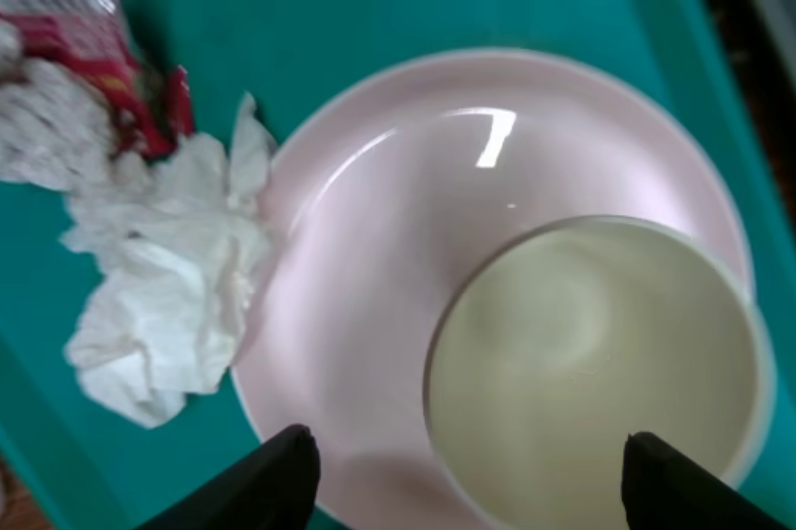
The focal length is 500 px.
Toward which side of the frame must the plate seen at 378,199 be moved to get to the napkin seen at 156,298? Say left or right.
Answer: left
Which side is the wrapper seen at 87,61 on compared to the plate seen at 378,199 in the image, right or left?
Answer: left
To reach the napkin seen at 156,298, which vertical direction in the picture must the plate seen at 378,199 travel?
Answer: down
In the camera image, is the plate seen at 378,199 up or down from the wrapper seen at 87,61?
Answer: down
